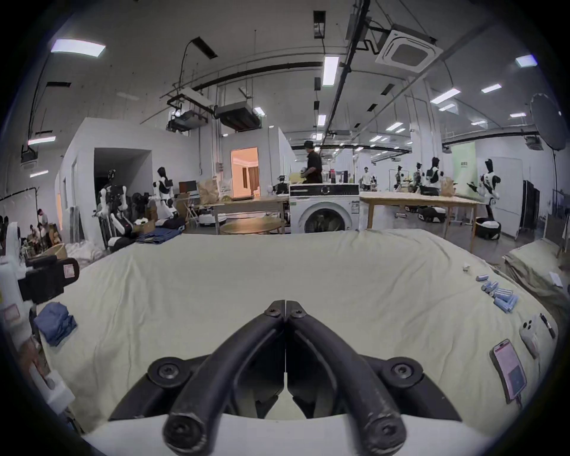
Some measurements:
Tell me the distance from the camera to the point at (247, 96). Report lengths in feet. Round it. Tell me briefly.
Answer: I'd say 19 ft.
Out of the point at (294, 293) and the point at (246, 117), which one is the farther away? Tell me briefly.
Answer: The point at (246, 117).
How far is the point at (262, 139) to the point at (246, 117) in feet? Round it. Tell me briefly.
Answer: Around 4 ft, point to point.
